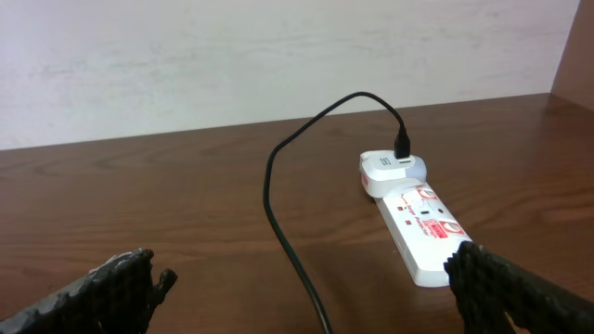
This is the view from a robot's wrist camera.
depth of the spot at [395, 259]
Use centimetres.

Close to 29.7cm.

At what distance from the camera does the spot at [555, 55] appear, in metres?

Roughly 0.594m from the viewpoint.

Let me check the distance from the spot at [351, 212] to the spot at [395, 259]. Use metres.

They're about 0.081m apart.

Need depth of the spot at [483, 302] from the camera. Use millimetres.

Maybe 81mm.

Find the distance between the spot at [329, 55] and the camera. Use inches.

Roughly 22.5in from the viewpoint.

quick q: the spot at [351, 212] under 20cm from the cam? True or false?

false

